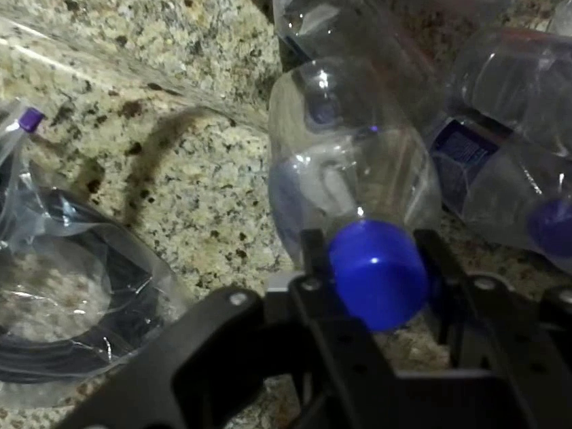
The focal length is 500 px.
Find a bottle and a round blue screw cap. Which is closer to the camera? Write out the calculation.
Bottle: pixel (352, 187), depth ≈ 17.1 cm
Round blue screw cap: pixel (380, 273), depth ≈ 14.0 cm
Compare the depths: 14.0 < 17.1
Closer to the camera: round blue screw cap
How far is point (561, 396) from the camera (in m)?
0.081
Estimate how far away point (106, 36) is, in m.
0.371
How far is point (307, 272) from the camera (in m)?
0.140
